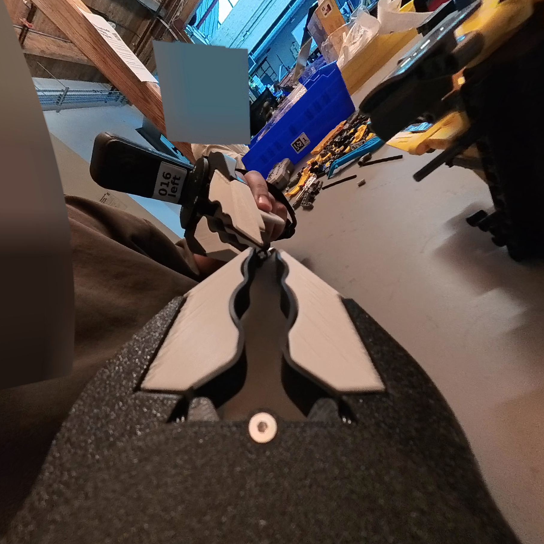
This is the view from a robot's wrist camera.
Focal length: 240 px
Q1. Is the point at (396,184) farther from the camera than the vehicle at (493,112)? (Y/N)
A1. Y

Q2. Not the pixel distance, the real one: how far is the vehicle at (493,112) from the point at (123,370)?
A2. ~0.155 m

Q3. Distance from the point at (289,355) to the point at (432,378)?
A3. About 0.107 m, straight-line.

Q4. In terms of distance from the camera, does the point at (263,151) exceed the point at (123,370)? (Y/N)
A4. Y

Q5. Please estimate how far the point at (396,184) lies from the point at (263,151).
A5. roughly 0.416 m

